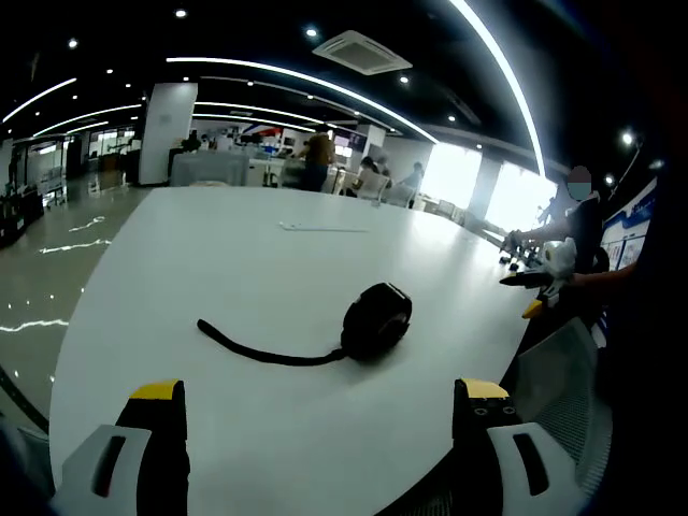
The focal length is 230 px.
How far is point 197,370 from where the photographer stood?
0.19 metres

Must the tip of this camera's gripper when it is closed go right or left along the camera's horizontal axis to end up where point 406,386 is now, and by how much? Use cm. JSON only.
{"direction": "right", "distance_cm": 8.9}

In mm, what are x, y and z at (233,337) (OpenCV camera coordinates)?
(-116, 77, 248)

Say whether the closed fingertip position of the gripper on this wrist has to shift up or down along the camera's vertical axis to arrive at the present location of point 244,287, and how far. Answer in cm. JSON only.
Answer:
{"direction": "up", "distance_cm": 3.5}

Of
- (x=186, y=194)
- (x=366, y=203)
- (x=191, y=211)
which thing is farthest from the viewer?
(x=366, y=203)

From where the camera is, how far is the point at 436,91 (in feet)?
9.89

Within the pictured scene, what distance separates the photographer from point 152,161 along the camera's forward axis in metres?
3.59

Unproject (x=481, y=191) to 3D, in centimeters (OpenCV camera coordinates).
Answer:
(350.5, -187.9, 423.4)

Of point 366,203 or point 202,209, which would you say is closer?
point 202,209

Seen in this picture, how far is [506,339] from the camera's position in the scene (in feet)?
1.22

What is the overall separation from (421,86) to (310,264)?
4750 mm

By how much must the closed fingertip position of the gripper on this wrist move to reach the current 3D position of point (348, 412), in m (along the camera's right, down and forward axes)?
(0.015, 0.083, 0.084)

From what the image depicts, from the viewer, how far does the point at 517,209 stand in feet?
11.69

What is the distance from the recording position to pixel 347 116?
593.3cm

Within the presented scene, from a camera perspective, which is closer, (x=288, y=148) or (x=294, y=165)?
(x=294, y=165)

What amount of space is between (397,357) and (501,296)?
1.822 feet

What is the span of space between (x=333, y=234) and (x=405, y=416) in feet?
1.76

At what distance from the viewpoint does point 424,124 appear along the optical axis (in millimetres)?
4629

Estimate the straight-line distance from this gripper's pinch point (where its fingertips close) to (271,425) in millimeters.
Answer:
112

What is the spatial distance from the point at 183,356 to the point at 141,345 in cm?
5.9

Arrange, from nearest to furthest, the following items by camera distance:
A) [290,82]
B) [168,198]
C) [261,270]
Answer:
[261,270], [168,198], [290,82]

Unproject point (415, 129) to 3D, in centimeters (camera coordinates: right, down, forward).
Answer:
(217.8, -367.2, 473.1)

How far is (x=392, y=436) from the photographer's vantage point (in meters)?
0.18

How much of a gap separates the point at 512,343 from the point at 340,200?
1.06 m

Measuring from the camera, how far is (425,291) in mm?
474

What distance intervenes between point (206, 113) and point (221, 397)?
7.09 m

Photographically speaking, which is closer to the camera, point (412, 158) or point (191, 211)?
point (191, 211)
